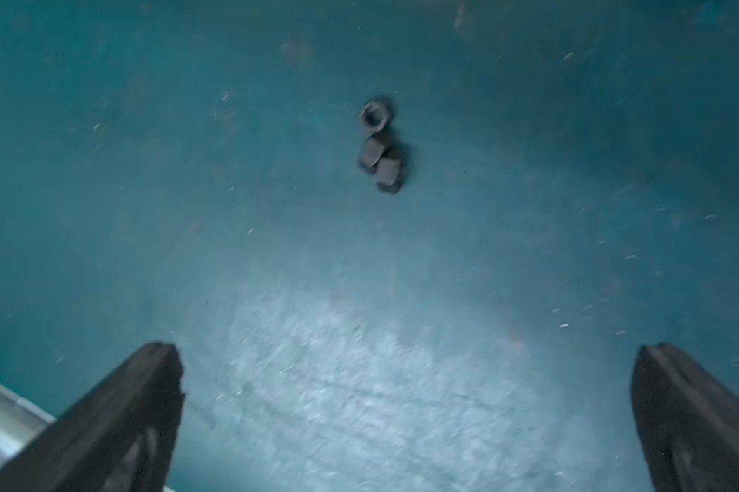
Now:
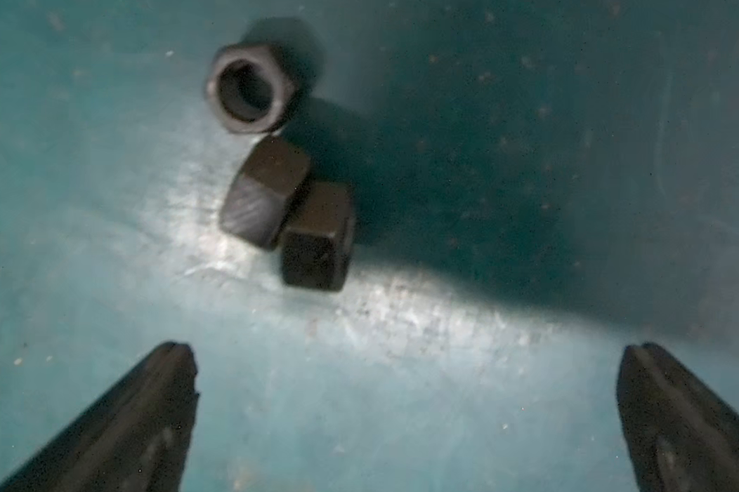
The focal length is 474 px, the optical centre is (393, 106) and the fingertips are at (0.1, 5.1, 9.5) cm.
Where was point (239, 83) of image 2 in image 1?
[369, 114]
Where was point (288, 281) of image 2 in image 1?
[377, 189]
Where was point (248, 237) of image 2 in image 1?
[362, 167]
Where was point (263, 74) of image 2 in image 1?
[379, 112]
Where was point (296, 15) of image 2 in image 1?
[392, 94]
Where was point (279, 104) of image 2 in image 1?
[383, 122]
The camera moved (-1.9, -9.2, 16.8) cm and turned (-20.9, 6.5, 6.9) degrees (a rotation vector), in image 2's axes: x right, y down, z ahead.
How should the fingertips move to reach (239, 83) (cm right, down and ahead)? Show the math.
In image 1: (369, 114)
Lens distortion: small
Without the rotation = (369, 114) rotated by (20.9, -6.5, -6.9) degrees = (301, -60)
Parallax in y = -60 − 83 = -143 px
Pixels from centre = -60 − 106 = -166 px
Depth = (focal length × move down − pixels from centre × move ahead) ÷ parallax = (474 × (-9.2) − (-166) × 16.8) ÷ (-143) = (-4360.8 − (-2788.8)) ÷ (-143) = -1572 ÷ (-143) = 11.0 cm
Right of the camera = (x − centre x) × depth ÷ focal length = (239 − 393) × 11.0 ÷ 474 = -3.6 cm
Down from the camera = (y − centre y) × depth ÷ focal length = (83 − 106) × 11.0 ÷ 474 = -0.5 cm
Offset = (right, down, depth) − fingertips = (-3.6, -0.5, 11.0) − (0.1, 5.1, 9.5) = (-3.7, -5.6, 1.5) cm
Would closing now pinch that exact spot? no
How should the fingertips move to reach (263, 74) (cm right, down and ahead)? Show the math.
In image 1: (379, 112)
Lens distortion: small
Without the rotation = (379, 112) rotated by (20.9, -6.5, -6.9) degrees = (311, -64)
Parallax in y = -64 − 74 = -138 px
Pixels from centre = -64 − 106 = -170 px
Depth = (focal length × move down − pixels from centre × move ahead) ÷ parallax = (474 × (-9.2) − (-170) × 16.8) ÷ (-138) = (-4360.8 − (-2856)) ÷ (-138) = -1504.8 ÷ (-138) = 10.9 cm
Right of the camera = (x − centre x) × depth ÷ focal length = (263 − 393) × 10.9 ÷ 474 = -3.0 cm
Down from the camera = (y − centre y) × depth ÷ focal length = (74 − 106) × 10.9 ÷ 474 = -0.7 cm
Offset = (right, down, depth) − fingertips = (-3.0, -0.7, 10.9) − (0.1, 5.1, 9.5) = (-3.1, -5.8, 1.4) cm
Would closing now pinch that exact spot? no
